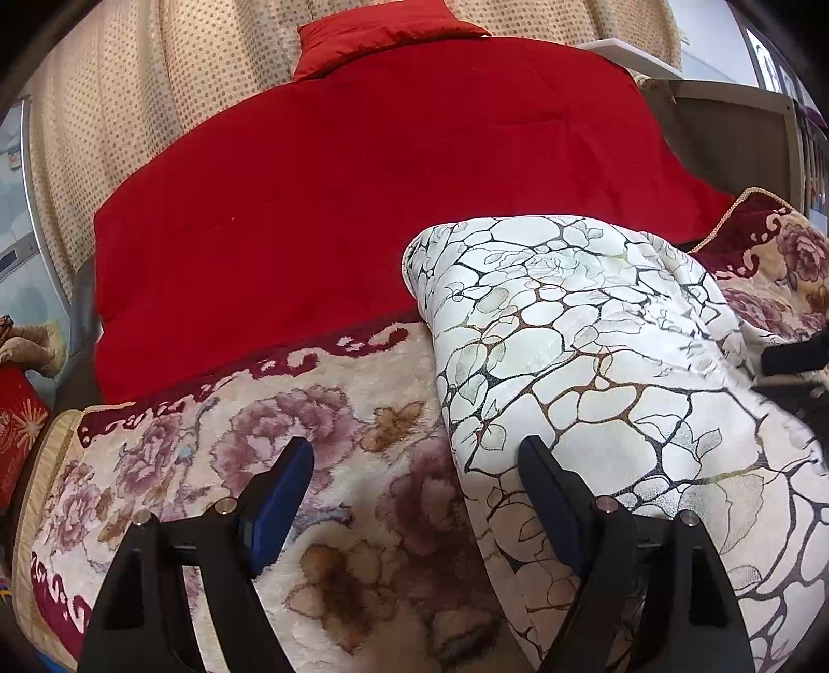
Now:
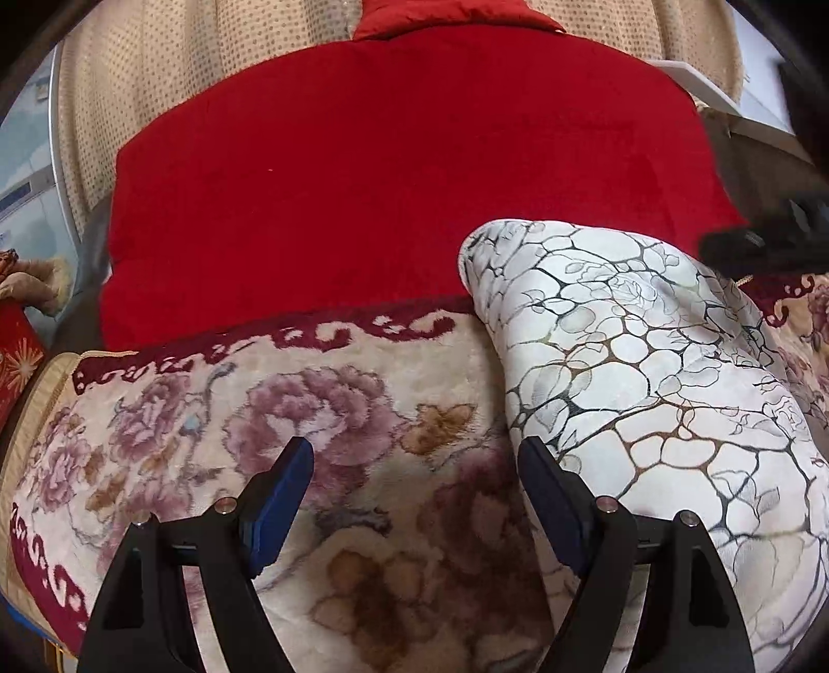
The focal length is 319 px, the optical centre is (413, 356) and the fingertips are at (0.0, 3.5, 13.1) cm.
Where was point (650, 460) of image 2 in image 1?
[568, 420]
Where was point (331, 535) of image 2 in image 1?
[303, 531]
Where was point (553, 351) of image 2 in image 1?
[471, 332]
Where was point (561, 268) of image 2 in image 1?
[481, 260]
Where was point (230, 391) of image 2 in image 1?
[215, 421]
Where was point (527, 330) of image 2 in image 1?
[449, 318]
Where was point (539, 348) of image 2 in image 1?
[459, 332]
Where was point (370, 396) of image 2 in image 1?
[334, 409]
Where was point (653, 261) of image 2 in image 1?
[574, 237]
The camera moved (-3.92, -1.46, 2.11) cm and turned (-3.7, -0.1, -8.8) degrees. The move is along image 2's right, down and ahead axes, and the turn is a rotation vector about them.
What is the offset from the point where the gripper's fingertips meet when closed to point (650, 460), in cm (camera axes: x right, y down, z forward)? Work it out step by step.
In image 1: (568, 420)
Lens distortion: too large to triangulate
Depth by eye ~ 8.9 cm
Right of the camera ~ 8.8 cm
Down from the camera ~ 3.8 cm
Offset = (right, down, depth) - fingertips = (8.8, 3.8, 8.9) - (0.0, 3.5, 13.1) = (8.8, 0.3, -4.2) cm
Between the fingers? no
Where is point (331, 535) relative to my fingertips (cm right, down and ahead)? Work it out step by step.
In image 1: (303, 531)
Lens distortion: noticeable, but triangulation still works here
Corrected for the turn = (303, 531) rotated by (3.7, 0.1, 8.8) degrees = (284, 487)
Shift in y = 487 - 535 = -48 px
Pixels from centre = 487 - 356 = 131 px
Depth = (focal length * move down - pixels from centre * move ahead) / shift = (319 * (-1.46) - 131 * 2.11) / (-48) = (-465.74 - 276.41) / (-48) = -742.15 / (-48) = 15.5 cm
Right of the camera ~ -4.6 cm
Down from the camera ~ 10.0 cm
Offset = (right, down, depth) - fingertips = (-4.6, 10.0, 15.5) - (0.0, 3.5, 13.1) = (-4.6, 6.5, 2.4) cm
Between the fingers? no
